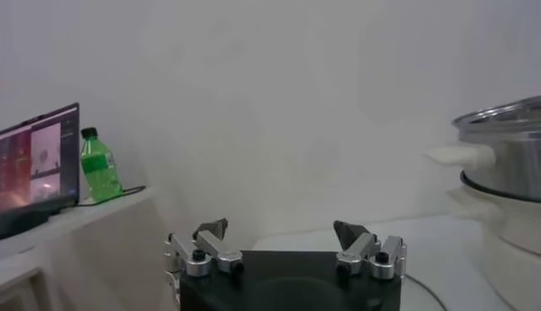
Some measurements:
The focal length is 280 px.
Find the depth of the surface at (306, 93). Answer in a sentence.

The estimated depth of the surface at (306, 93) from the camera is 65.2 centimeters.

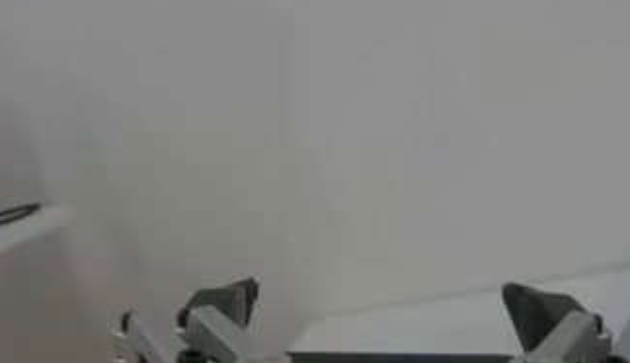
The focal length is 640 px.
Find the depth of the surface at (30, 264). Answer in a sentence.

The estimated depth of the surface at (30, 264) from the camera is 89.4 centimeters.

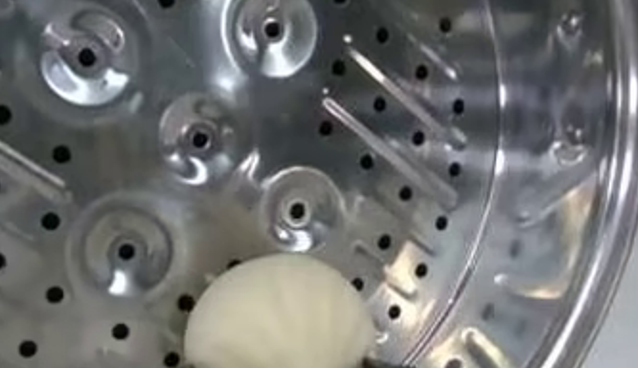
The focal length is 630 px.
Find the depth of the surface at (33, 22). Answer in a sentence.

The estimated depth of the surface at (33, 22) from the camera is 21.5 centimeters.

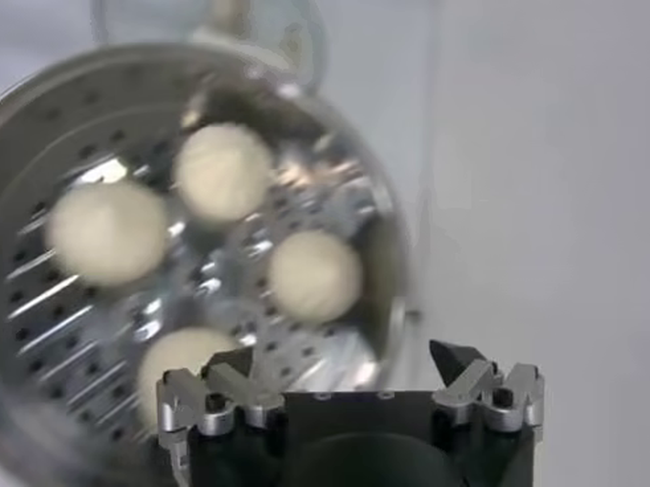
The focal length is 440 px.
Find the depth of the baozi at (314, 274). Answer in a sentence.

The estimated depth of the baozi at (314, 274) from the camera is 32.3 centimeters.

